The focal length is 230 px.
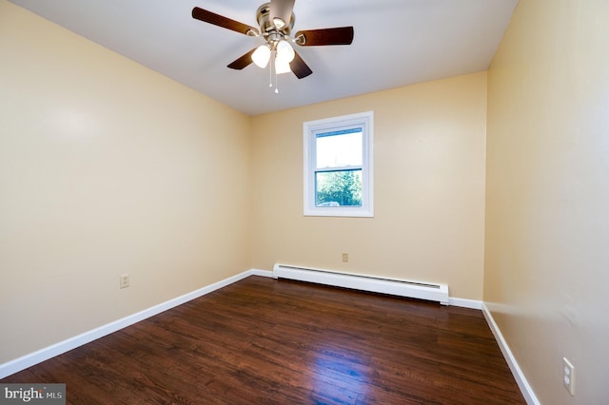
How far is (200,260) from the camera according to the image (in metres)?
2.91

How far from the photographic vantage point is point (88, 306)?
1.93 meters

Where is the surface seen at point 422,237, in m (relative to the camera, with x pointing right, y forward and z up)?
(1.38, 2.71, -0.40)

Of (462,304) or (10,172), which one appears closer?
(10,172)

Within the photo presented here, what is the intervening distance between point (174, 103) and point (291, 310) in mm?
2631

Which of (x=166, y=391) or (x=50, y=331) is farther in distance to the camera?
(x=50, y=331)

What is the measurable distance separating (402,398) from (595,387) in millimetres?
860

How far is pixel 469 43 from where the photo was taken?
1.97 m

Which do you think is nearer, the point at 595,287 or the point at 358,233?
the point at 595,287

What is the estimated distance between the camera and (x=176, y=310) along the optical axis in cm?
251

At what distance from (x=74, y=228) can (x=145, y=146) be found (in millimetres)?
936

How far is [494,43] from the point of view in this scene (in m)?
1.96

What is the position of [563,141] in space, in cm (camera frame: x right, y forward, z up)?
(117, 105, 28)

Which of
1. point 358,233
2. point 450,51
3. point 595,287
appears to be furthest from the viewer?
point 358,233

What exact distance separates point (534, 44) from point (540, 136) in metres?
0.57

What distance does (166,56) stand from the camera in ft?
7.09

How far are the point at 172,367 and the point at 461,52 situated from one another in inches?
137

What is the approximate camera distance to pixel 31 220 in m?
1.65

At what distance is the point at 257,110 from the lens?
350 centimetres

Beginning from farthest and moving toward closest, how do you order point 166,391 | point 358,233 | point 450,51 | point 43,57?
1. point 358,233
2. point 450,51
3. point 43,57
4. point 166,391

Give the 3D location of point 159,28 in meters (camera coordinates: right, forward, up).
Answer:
(-1.14, 1.82, 1.36)

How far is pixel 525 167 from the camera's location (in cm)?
143

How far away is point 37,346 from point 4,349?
17 centimetres
